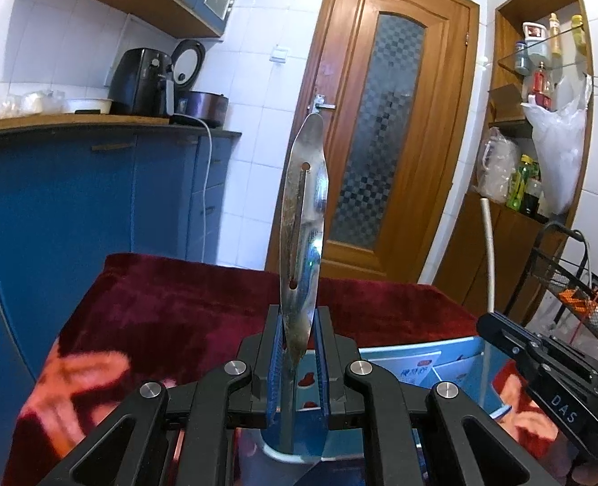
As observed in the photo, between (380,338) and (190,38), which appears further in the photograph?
(190,38)

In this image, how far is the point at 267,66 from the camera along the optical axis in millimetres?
1215

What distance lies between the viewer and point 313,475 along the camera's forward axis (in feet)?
0.271

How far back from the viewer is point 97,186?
0.524 m

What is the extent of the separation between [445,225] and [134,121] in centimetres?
145.7

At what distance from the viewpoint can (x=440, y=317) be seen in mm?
397

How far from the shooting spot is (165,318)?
273mm

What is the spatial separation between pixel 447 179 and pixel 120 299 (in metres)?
1.466

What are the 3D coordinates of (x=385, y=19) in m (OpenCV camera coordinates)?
(0.443, -1.157, 1.040)

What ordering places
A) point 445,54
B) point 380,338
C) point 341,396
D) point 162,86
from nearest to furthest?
point 341,396, point 380,338, point 162,86, point 445,54

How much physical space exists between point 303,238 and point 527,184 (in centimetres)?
112.2

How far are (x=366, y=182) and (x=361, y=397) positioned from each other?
1.366 meters

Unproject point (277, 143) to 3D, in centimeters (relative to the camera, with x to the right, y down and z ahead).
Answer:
(-11.2, -50.5, 135.0)

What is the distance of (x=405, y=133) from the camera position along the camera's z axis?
49.02 inches

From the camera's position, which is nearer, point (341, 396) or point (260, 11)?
point (341, 396)

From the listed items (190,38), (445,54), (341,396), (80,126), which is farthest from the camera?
(190,38)

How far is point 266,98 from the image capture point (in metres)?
1.274

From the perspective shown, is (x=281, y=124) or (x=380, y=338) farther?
(x=281, y=124)

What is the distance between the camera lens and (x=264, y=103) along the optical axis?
50.59 inches

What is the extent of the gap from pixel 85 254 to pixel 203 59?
1198 mm

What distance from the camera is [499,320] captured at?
0.151 meters

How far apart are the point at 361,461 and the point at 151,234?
3.030 feet

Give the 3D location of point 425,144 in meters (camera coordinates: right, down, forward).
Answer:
(0.642, -0.497, 1.245)
